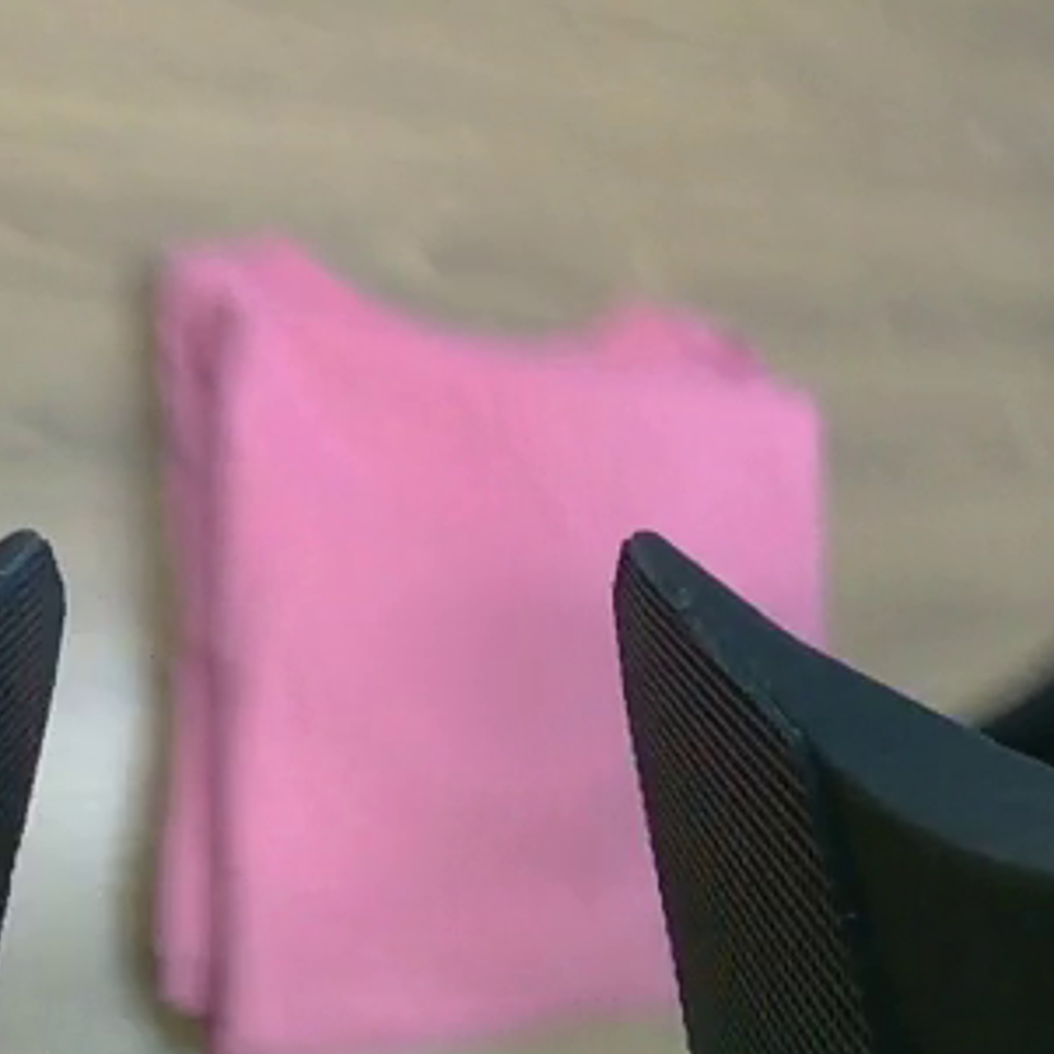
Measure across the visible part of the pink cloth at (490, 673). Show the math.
Actual span ≈ 21.5 cm
Edge pixels: (490, 341), (490, 1034)
Span in pixels = 1034 - 341 = 693 px
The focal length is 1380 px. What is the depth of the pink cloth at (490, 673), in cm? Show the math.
Depth = focal length * actual span / span in pixels = 1380 * 21.5 / 693 = 42.8 cm
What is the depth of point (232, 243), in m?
0.443
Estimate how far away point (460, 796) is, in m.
0.409
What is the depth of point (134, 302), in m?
0.417
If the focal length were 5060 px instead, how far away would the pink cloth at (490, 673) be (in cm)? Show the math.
Depth = focal length * actual span / span in pixels = 5060 * 21.5 / 693 = 157.0 cm
